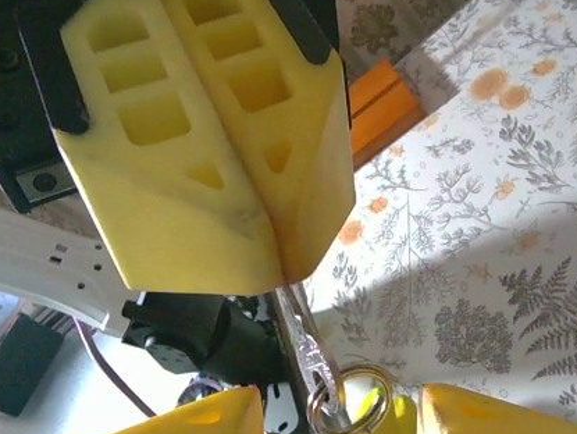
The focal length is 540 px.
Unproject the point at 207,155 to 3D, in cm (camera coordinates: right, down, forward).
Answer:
(-1.2, -1.0, 8.6)

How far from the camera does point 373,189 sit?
1.825 feet

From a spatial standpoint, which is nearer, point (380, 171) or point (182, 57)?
point (182, 57)

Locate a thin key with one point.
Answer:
(306, 342)

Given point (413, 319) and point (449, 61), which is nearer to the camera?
point (413, 319)

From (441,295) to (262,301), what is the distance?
19.9 cm

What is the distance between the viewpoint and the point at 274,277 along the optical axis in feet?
0.283

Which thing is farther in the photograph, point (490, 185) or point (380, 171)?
point (380, 171)

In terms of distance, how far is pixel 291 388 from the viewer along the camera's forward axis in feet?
1.561

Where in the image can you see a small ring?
[342,411]

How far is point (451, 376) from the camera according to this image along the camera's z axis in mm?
387

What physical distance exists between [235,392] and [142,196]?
0.113 feet

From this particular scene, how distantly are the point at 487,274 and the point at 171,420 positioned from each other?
374mm

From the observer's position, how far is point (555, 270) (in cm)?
37.4

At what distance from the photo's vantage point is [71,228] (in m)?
0.768

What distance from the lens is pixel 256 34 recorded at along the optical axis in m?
0.104

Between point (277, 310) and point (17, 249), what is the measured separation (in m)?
0.236

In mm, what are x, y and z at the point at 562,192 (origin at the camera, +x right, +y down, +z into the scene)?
(213, -19, 404)

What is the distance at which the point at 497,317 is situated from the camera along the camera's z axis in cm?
38.7
